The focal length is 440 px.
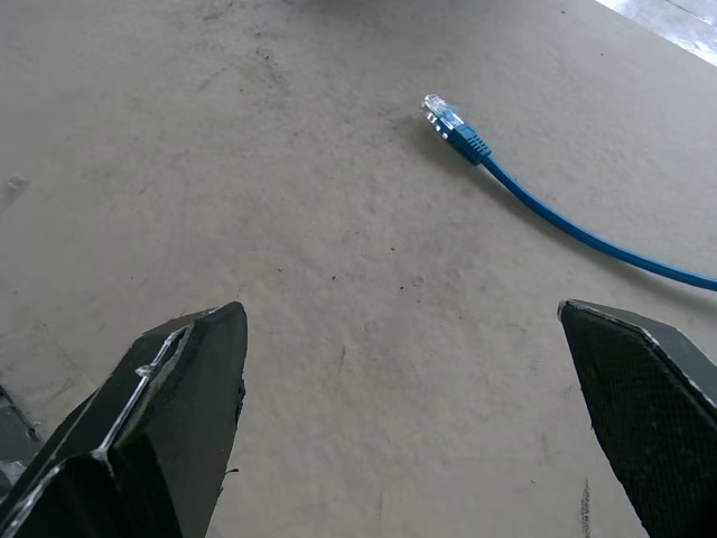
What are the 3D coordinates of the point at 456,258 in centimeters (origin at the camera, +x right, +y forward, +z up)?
(4.4, 19.0, 0.4)

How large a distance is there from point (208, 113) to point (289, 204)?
0.223 ft

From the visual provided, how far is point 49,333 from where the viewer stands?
6.38 inches

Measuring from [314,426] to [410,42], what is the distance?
0.210 metres

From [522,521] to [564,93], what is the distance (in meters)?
0.200

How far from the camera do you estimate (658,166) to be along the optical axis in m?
0.211

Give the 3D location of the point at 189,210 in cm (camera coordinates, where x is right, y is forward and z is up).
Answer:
(-7.2, 19.3, 2.6)

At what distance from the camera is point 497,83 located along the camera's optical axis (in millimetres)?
233

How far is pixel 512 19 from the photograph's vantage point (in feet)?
0.828

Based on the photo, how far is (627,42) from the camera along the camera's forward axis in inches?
9.69

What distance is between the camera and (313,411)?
0.159 metres

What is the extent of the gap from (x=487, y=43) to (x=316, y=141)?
11.9 cm

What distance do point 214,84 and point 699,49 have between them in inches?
10.53

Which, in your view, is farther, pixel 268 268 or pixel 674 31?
pixel 674 31

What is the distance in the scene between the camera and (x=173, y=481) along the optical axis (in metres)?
0.062

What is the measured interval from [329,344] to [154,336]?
101 mm

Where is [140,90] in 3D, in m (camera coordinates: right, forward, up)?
(-0.108, 0.223, 0.091)

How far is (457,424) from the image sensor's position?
159mm

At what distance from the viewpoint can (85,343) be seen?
16.1 cm
